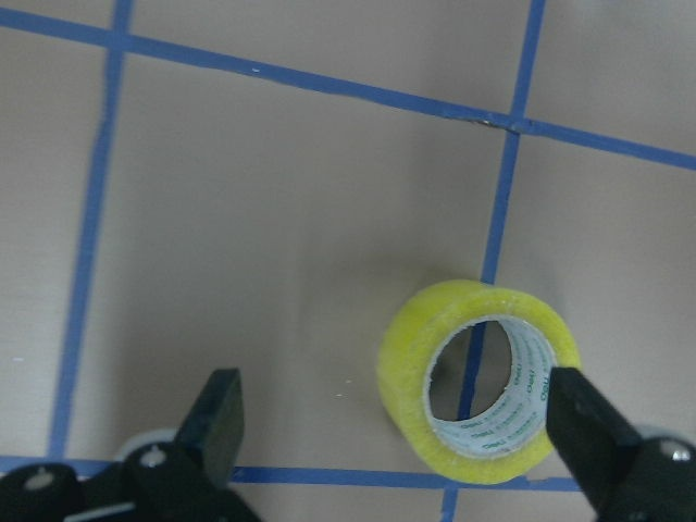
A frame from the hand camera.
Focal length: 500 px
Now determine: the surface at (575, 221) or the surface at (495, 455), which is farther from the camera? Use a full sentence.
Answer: Looking at the surface at (575, 221) and the surface at (495, 455), the one further back is the surface at (575, 221).
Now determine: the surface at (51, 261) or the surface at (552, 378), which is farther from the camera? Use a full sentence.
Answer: Looking at the surface at (51, 261) and the surface at (552, 378), the one further back is the surface at (51, 261).
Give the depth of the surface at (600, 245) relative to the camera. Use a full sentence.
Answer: The photo places the surface at (600, 245) at a depth of 327 mm.
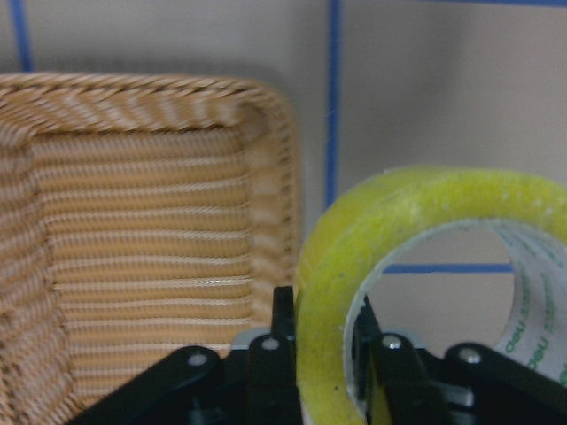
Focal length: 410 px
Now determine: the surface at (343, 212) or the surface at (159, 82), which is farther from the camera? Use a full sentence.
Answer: Looking at the surface at (343, 212) and the surface at (159, 82), the one further back is the surface at (159, 82).
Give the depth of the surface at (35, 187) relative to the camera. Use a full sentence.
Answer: The photo places the surface at (35, 187) at a depth of 329 mm.
